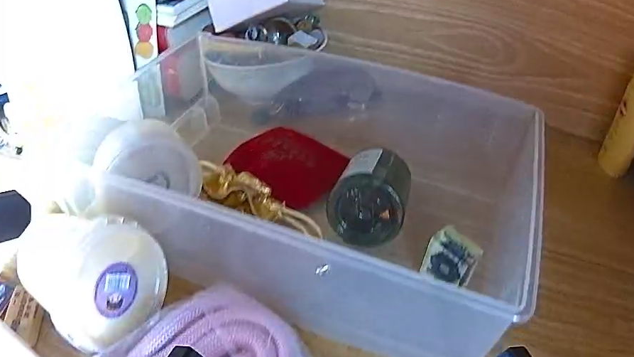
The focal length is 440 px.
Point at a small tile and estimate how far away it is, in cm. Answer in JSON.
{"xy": [451, 256], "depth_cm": 22.3}
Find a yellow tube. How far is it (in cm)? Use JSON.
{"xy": [632, 117], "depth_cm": 28.0}
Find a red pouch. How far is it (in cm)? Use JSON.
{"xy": [287, 163], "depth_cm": 27.9}
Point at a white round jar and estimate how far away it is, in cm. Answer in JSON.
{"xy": [149, 160], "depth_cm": 22.2}
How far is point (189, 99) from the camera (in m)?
0.311
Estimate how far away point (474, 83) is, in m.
0.363
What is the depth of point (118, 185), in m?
0.184
